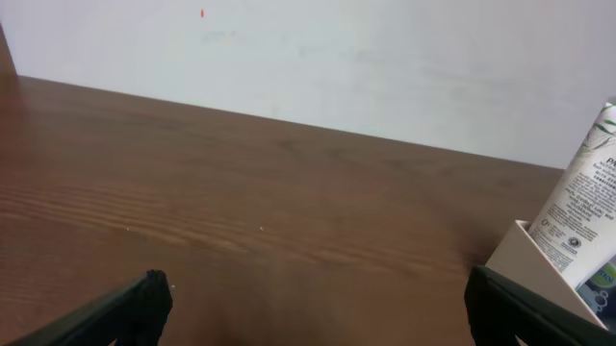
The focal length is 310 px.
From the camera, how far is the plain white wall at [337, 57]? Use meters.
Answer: 0.540 m, roughly.
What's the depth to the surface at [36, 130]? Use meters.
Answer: About 0.441 m from the camera.
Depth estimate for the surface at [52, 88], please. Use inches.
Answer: The depth is 22.0 in.
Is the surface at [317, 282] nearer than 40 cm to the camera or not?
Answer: Yes
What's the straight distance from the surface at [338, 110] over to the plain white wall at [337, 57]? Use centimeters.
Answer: I get 9.7 cm.
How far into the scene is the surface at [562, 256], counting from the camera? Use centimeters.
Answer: Maybe 24.2 cm.
